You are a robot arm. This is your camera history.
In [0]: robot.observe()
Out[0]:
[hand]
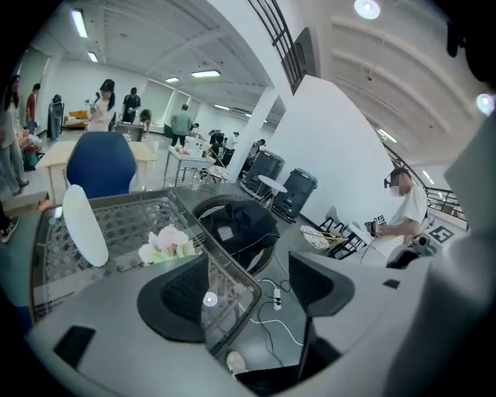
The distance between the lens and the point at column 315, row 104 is 2.34 meters.
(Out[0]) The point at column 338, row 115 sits 2.16 meters from the camera.
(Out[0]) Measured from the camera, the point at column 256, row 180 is 2.65 meters away.
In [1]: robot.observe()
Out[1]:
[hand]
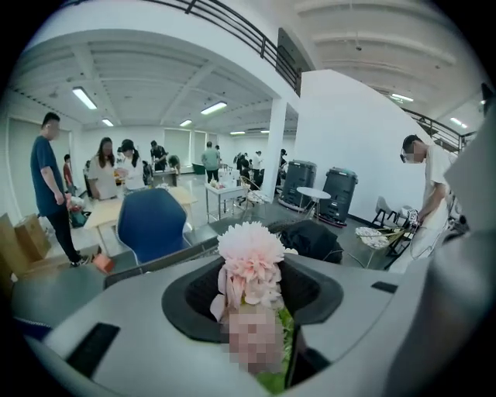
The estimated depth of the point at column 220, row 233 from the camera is 1.63 meters.
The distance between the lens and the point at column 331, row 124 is 2.22 meters.
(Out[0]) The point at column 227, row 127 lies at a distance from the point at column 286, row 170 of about 4.18 meters.
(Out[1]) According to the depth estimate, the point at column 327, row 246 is 0.58 meters from the camera.
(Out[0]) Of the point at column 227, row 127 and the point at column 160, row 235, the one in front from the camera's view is the point at column 160, row 235.
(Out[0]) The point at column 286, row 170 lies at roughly 3.01 meters from the camera.
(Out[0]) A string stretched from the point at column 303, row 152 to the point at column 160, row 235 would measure 3.23 meters.
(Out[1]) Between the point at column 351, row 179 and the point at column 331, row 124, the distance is 1.54 meters.
